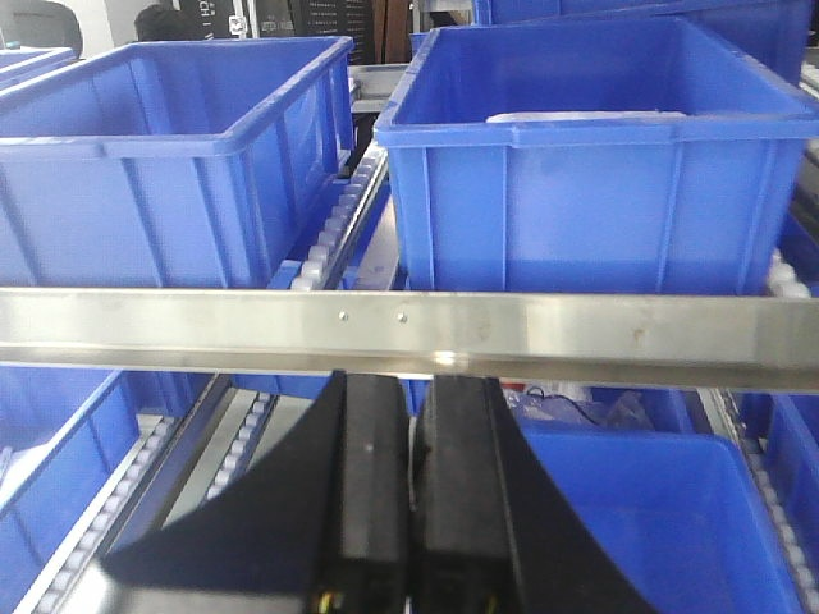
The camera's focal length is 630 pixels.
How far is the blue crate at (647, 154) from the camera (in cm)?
49.9
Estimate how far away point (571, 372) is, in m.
0.589
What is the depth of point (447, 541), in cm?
7.4
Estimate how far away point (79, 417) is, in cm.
97.8
